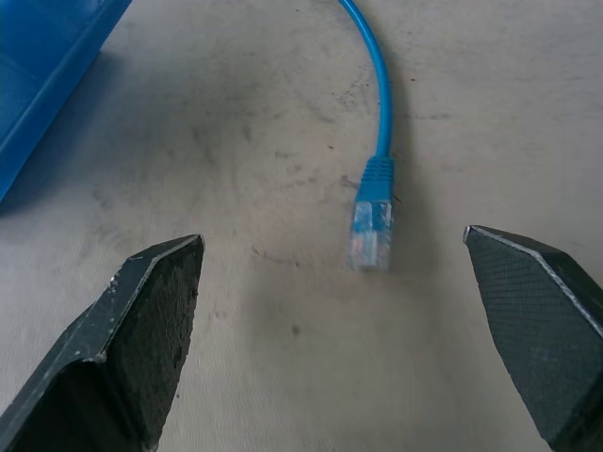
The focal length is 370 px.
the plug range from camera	11.0cm.
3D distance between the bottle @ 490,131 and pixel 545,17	Not in view.
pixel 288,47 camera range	16.6cm.
